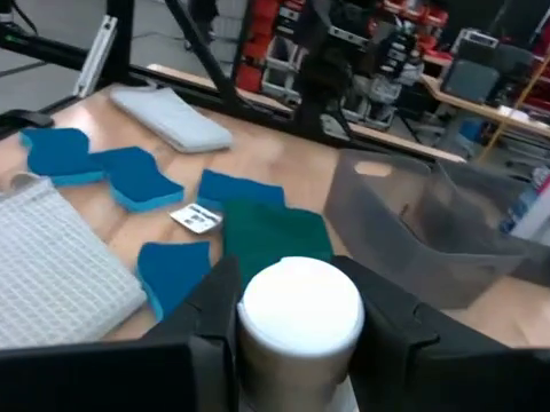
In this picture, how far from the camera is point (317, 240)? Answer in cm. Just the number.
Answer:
37.8
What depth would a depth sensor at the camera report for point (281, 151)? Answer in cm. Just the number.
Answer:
59.9
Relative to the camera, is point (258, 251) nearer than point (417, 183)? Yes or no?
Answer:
yes
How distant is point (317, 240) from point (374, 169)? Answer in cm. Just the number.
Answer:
17.0
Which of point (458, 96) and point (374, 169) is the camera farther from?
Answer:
point (458, 96)
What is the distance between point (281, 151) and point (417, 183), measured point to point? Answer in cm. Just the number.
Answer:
21.2
